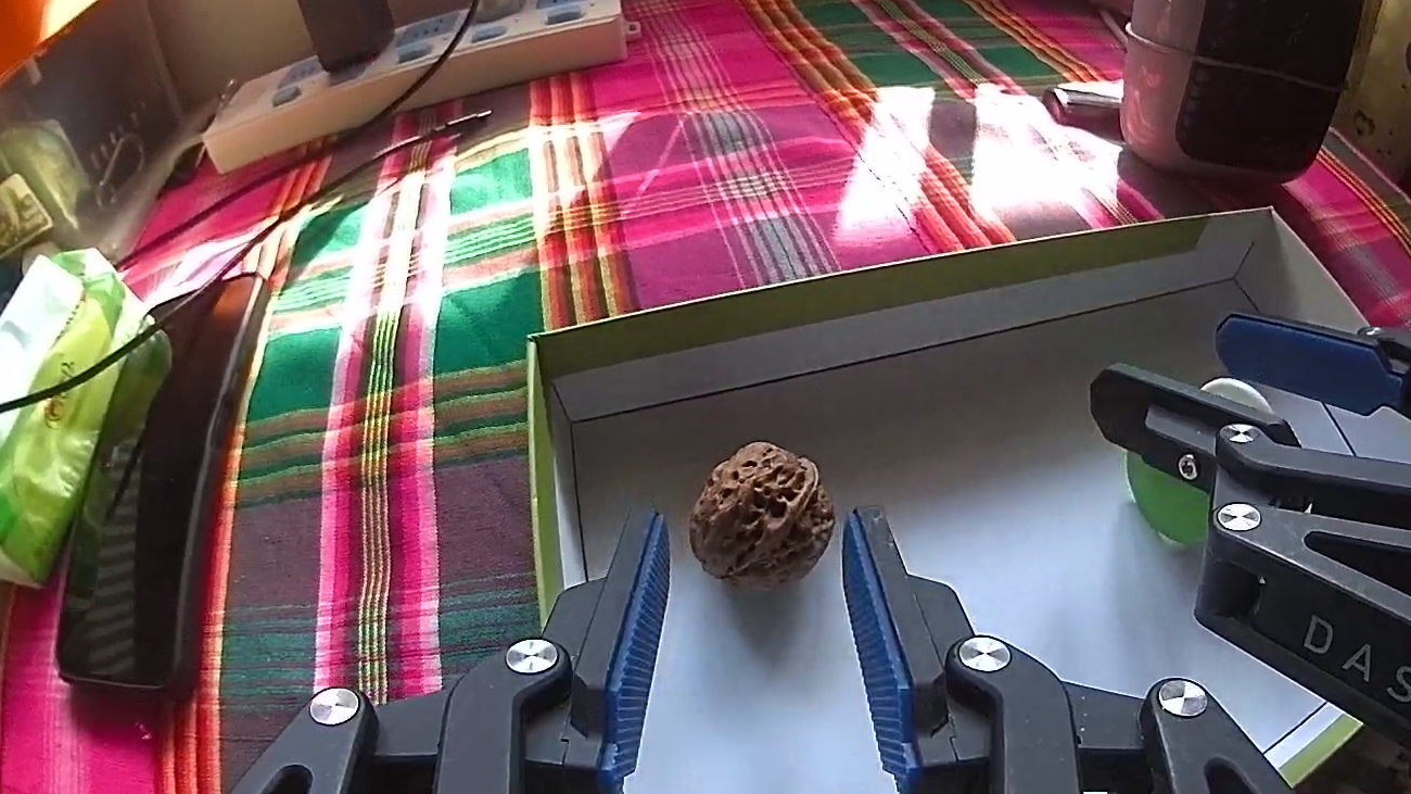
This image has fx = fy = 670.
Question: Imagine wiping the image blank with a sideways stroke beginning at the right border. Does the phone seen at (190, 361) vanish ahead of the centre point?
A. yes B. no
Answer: B.

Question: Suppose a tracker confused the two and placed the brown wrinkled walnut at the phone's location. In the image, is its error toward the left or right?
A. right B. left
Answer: B.

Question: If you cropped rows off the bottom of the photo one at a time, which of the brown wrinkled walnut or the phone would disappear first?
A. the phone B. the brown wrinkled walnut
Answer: B.

